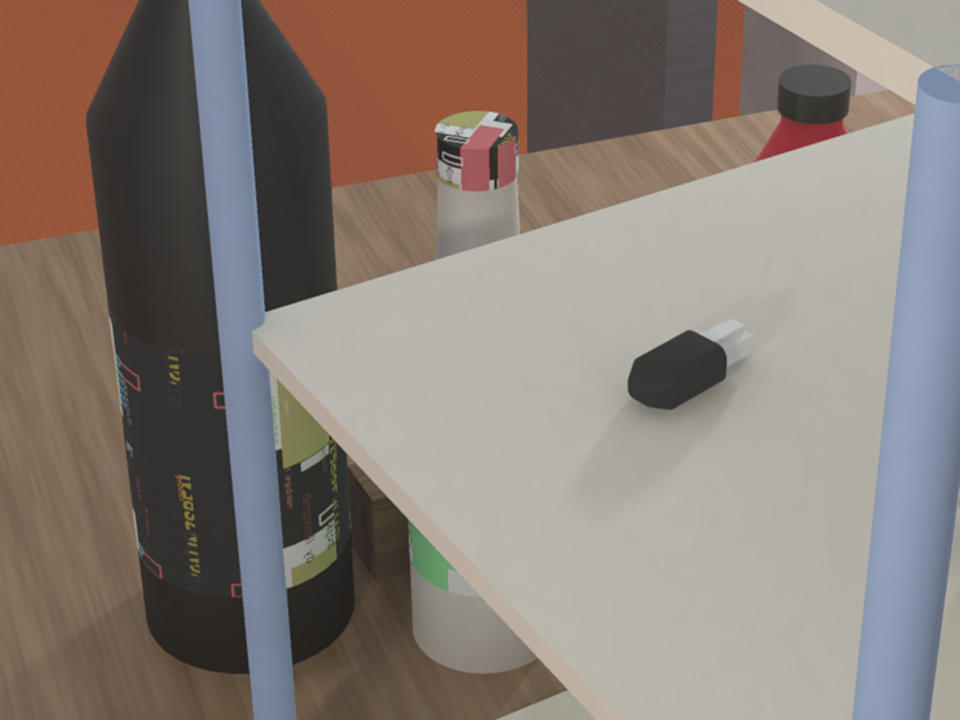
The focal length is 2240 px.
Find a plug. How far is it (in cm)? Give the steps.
Location: (687, 365)
Endpoints: (675, 337), (705, 390)
Size in the image = sqrt((705 - 675)^2 + (390 - 337)^2) = 61 px
Actual size ≈ 1.9 cm
Distance from the camera = focal length * actual size / size in the image = 2240 * 1.9 / 61 = 69.8 cm
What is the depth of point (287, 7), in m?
3.622
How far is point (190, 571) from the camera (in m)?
0.885
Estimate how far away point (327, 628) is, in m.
0.918
